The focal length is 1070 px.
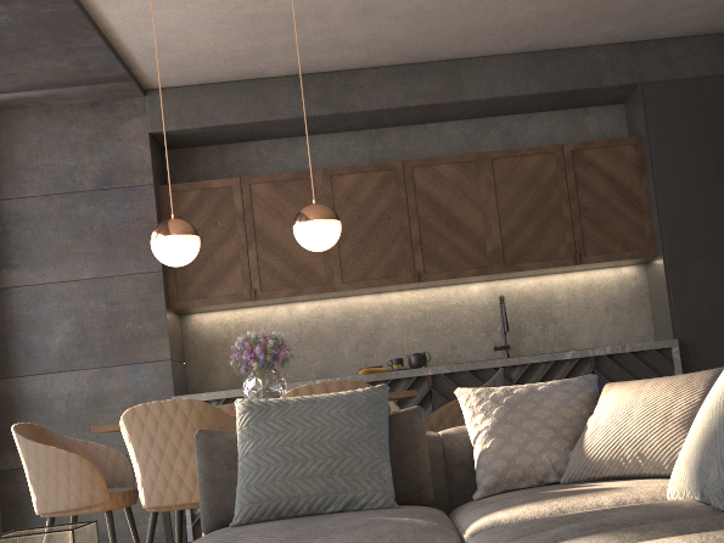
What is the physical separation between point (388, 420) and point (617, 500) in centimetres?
96

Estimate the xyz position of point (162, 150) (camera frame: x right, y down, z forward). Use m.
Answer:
(-1.43, -0.86, 7.91)

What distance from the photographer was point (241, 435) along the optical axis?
11.6ft

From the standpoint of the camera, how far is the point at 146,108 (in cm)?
749

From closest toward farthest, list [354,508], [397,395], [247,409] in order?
[354,508] < [247,409] < [397,395]

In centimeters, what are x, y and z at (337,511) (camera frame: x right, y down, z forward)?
(-8, 75, 334)

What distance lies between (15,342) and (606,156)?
4.23m

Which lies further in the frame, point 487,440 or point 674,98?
point 674,98

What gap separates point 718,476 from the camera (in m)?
2.26

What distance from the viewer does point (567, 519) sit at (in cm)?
246

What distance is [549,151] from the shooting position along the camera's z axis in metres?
7.53

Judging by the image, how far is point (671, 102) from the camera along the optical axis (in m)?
7.40

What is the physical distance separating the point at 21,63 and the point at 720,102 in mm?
4584

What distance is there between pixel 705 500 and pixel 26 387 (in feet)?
18.8

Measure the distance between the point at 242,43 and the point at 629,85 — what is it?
269 cm

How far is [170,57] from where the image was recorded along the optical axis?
22.8ft

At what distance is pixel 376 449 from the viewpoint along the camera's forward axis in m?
3.44

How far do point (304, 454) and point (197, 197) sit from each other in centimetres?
438

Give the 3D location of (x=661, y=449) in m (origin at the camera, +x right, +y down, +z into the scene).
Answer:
(0.91, 0.54, 3.18)

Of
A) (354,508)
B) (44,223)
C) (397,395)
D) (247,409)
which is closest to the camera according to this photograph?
(354,508)

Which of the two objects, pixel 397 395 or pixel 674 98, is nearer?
pixel 397 395

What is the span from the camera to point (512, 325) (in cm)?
772
